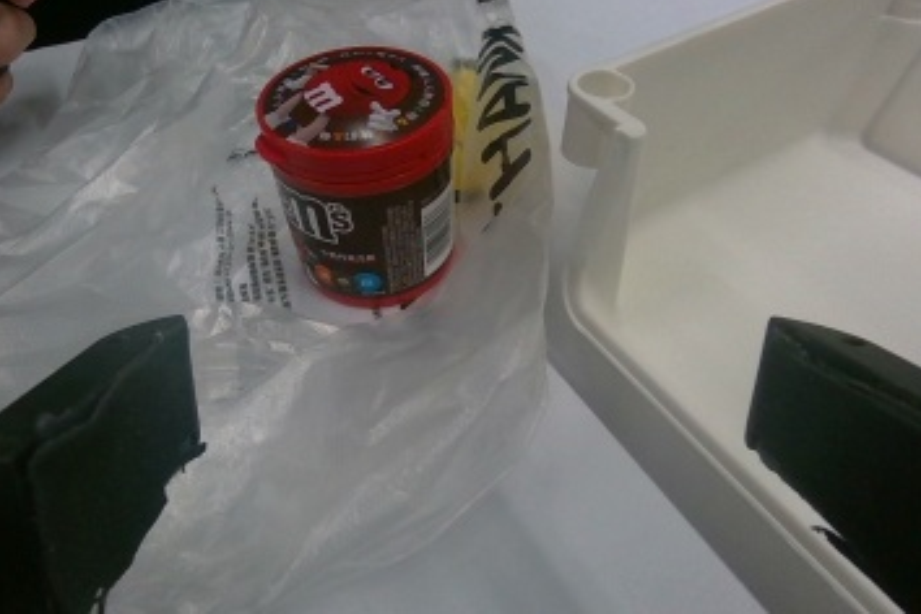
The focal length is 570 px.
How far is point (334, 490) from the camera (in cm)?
13.4
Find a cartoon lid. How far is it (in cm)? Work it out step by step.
Pixel: (355, 102)
Endpoints: (258, 110), (448, 110)
Size in pixels = 448 − 258 = 190 px
True size ≈ 6.1 cm
Depth = focal length × true size / size in pixels = 570 × 6.1 / 190 = 18.3 cm
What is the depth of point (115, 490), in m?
0.066
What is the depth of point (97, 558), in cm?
6.3
